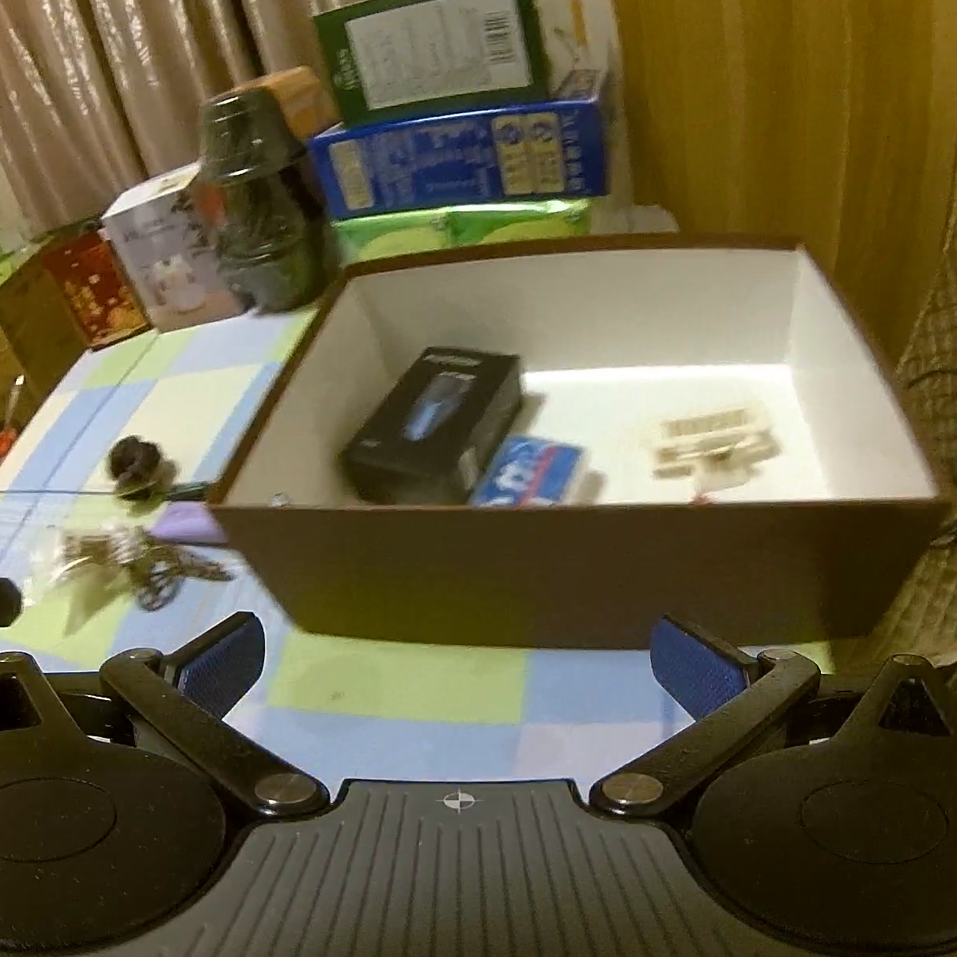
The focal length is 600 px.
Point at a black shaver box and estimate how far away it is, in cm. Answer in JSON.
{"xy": [436, 420], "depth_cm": 39.0}
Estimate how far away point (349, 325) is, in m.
0.430
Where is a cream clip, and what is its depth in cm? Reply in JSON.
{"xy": [713, 440], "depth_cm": 35.1}
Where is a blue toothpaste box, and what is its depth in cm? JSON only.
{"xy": [527, 475], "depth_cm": 35.9}
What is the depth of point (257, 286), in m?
0.617
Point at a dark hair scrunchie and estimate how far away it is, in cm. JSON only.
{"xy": [136, 461], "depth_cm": 46.2}
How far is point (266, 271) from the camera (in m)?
0.596
